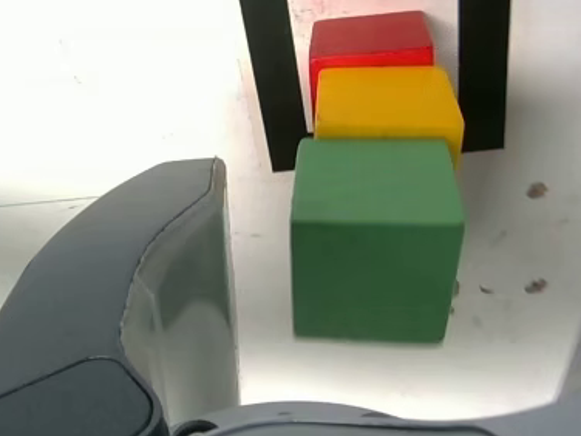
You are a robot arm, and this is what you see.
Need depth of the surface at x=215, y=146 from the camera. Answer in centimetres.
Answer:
26.9
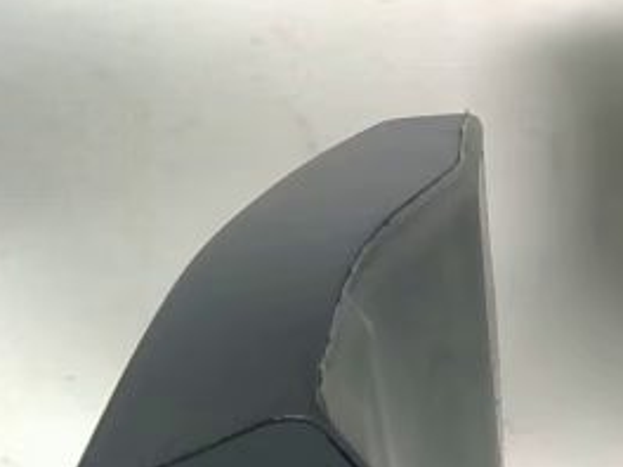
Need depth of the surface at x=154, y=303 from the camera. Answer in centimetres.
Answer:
29.5
